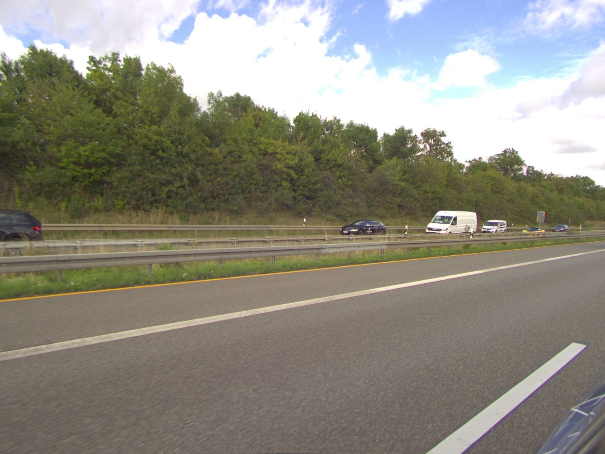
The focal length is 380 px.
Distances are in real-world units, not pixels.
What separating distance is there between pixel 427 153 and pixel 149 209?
159 ft

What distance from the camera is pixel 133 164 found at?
2554 cm

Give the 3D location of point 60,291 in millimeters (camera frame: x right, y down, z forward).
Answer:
(-4977, 1272, 7463)

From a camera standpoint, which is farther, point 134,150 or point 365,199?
point 365,199

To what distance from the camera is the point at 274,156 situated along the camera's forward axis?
3421 centimetres

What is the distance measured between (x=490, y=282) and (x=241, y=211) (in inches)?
890

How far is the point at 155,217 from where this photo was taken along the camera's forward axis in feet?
78.7

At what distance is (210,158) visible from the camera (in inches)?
1168

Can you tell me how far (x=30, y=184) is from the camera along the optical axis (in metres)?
20.9

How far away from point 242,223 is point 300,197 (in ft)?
25.4

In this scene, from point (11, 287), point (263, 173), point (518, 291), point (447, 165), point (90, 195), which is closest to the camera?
point (11, 287)

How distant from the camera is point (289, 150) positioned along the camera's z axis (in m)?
36.2

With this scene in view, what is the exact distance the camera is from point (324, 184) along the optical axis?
39245 millimetres

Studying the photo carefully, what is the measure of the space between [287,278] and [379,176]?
118ft

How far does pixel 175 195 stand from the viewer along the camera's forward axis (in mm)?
26776

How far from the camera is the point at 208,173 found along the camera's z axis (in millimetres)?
29166

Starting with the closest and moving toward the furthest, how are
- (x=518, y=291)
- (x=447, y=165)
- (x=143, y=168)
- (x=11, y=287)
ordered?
(x=11, y=287)
(x=518, y=291)
(x=143, y=168)
(x=447, y=165)

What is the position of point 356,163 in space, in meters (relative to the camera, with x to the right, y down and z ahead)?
(6.27, -7.17, 44.64)

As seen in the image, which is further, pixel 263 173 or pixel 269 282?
pixel 263 173

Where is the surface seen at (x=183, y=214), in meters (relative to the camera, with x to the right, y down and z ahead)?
(-8.39, -0.83, 25.96)

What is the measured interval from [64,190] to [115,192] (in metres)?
2.98

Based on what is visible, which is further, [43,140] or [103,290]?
[43,140]

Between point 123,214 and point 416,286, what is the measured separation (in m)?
20.8
